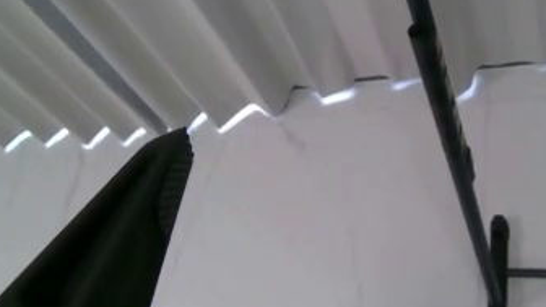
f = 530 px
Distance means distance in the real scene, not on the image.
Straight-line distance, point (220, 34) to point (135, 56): 28.2 cm.
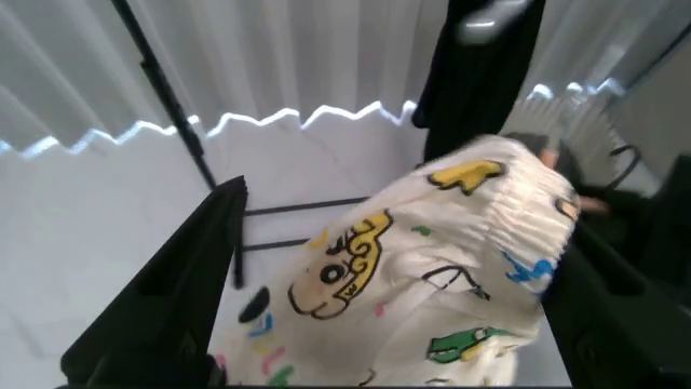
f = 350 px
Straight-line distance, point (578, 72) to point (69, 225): 228.5 cm.
